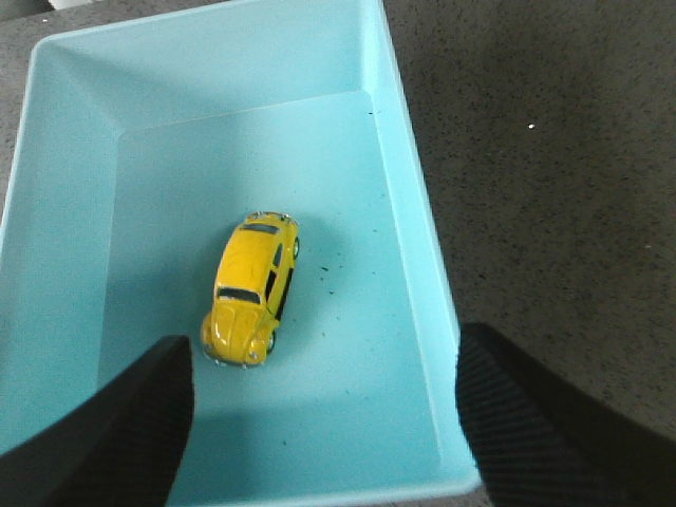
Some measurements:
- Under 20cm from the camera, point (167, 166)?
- No.
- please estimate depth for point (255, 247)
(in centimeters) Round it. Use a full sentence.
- From the look of it, point (255, 247) is 34cm from the camera.
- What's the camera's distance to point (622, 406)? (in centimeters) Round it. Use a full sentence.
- The camera sees point (622, 406) at a depth of 31cm.
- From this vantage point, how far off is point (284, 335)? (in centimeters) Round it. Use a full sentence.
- From the lens, point (284, 335) is about 35cm away.
